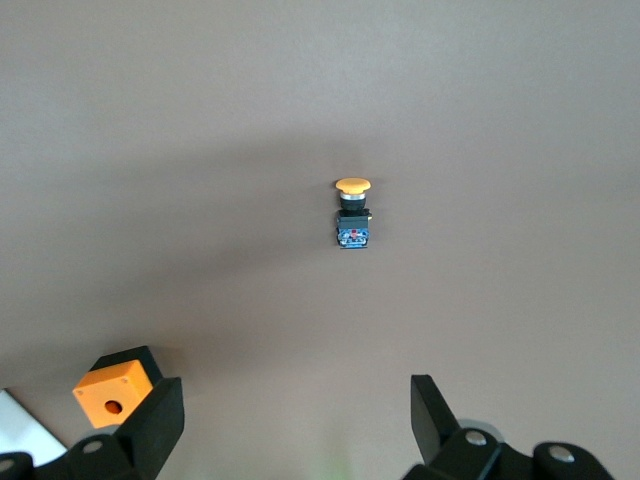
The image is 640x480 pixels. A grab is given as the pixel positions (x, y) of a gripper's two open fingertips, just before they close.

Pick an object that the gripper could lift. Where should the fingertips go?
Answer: [[328, 214], [378, 211]]

